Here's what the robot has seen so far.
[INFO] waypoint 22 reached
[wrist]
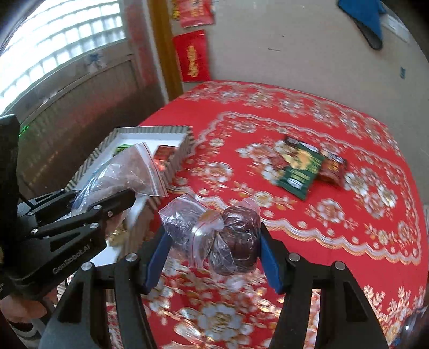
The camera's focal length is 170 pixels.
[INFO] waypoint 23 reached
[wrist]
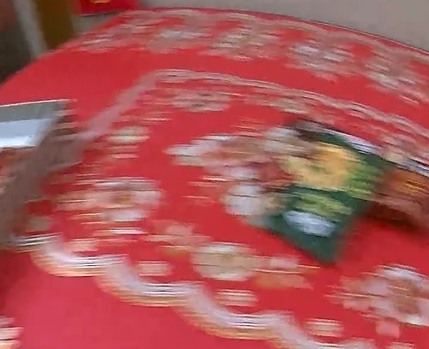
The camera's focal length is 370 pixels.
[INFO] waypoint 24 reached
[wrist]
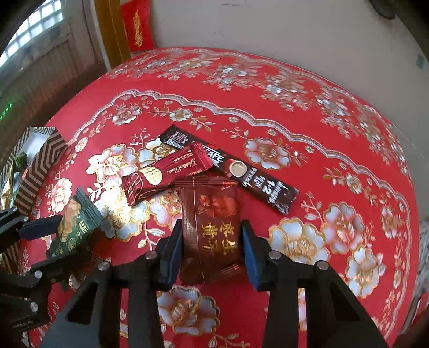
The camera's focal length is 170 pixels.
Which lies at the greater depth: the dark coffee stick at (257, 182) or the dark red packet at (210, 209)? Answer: Looks like the dark coffee stick.
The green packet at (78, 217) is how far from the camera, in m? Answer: 0.102 meters.
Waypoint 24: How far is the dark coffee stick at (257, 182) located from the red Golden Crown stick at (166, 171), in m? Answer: That's roughly 0.079 meters.
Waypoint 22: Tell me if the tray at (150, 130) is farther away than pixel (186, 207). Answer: Yep.
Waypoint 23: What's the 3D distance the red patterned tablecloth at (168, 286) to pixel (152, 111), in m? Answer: Around 0.195 meters.
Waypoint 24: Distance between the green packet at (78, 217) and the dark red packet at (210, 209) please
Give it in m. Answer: They're about 0.112 meters apart.
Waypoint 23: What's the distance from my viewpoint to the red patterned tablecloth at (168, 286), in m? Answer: It's about 0.193 meters away.
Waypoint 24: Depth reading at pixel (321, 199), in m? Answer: Depth: 0.137 meters.
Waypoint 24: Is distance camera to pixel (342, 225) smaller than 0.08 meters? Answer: Nope.
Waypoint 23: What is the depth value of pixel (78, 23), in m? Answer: I'd estimate 0.769 meters.
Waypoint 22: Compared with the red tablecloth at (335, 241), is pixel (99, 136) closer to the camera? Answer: Nope.
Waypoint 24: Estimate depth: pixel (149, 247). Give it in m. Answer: Maybe 0.119 meters.
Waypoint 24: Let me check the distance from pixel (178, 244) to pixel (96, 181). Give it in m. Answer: Just about 0.129 meters.
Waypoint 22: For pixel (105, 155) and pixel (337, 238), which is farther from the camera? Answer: Pixel (105, 155), by depth.
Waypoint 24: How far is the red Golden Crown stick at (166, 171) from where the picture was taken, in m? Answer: 0.141 meters, roughly.
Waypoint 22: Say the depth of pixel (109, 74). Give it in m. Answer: 0.432 meters from the camera.
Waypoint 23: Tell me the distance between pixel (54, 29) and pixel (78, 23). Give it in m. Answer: Approximately 0.067 meters.
